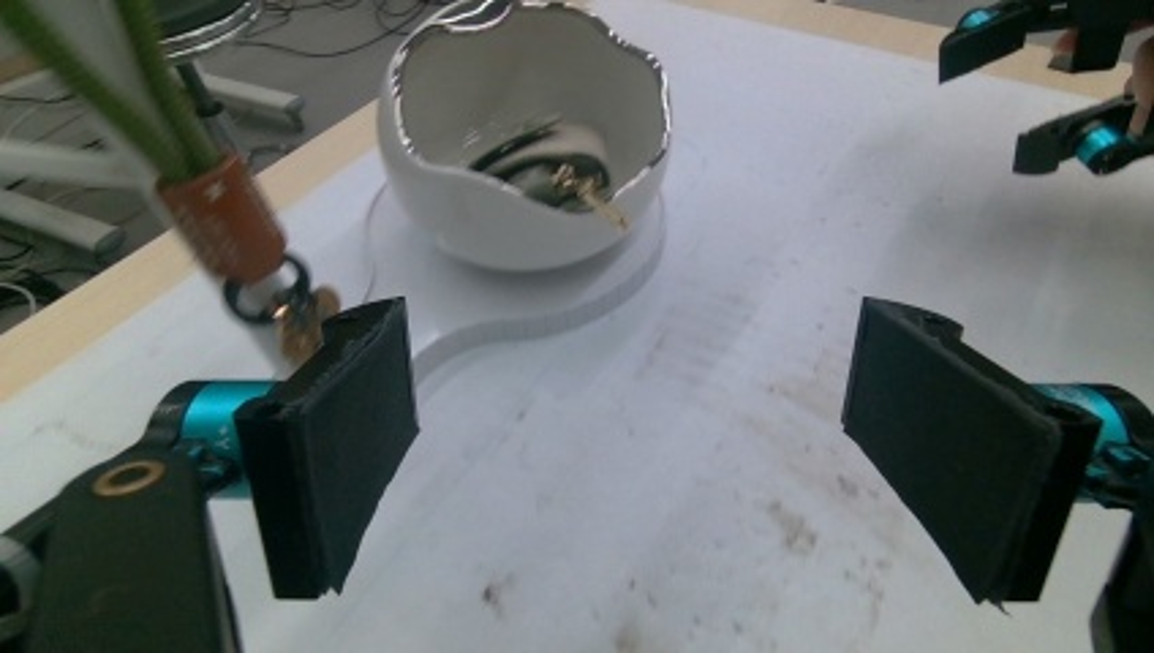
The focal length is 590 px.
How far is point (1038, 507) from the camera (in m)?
0.07
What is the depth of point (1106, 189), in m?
0.35
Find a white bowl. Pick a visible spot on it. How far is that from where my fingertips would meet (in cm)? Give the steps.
Where the fingertips would meet: pixel (627, 365), depth: about 11.4 cm
White bowl: pixel (510, 63), depth: about 30.0 cm
Ahead = object depth - fingertip depth = 30.0 - 11.4 = 18.6 cm
Right of the fingertips: about -4.4 cm
Down from the fingertips: about -14.2 cm
Distance = sqrt(ahead^2 + right^2 + down^2) = sqrt(18.6^2 + (-4.4)^2 + (-14.2)^2) = 23.8 cm
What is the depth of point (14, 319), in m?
1.18
